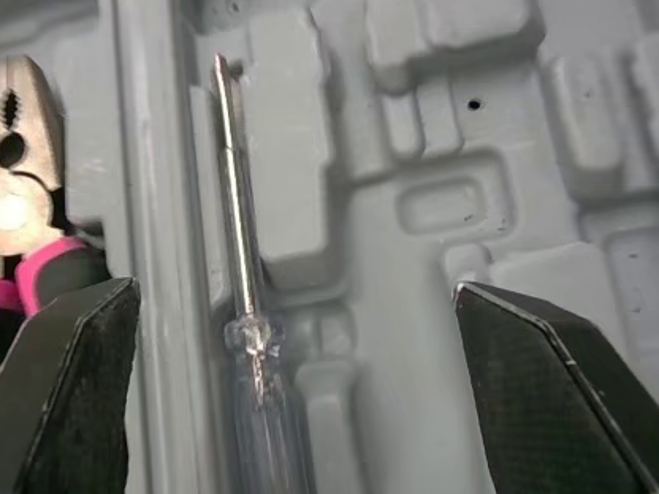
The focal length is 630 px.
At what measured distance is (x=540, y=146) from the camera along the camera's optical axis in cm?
14.0

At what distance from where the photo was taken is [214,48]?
0.16 meters

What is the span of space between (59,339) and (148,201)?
76mm

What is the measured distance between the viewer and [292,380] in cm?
13.8

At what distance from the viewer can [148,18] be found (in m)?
0.15

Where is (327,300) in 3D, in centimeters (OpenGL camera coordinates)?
(-0.1, -1.2, -14.2)

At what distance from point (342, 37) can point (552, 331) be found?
107 mm

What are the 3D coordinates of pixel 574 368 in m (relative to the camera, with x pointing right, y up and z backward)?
(0.027, -0.013, -0.069)

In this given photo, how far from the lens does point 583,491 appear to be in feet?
0.22

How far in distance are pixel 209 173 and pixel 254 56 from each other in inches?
1.19

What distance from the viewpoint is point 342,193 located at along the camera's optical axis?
14.5 cm

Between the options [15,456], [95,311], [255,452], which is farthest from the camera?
[255,452]

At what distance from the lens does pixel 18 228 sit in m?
0.15

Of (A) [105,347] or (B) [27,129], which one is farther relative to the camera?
(B) [27,129]

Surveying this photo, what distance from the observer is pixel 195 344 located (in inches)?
5.04

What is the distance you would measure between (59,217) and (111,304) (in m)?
0.07
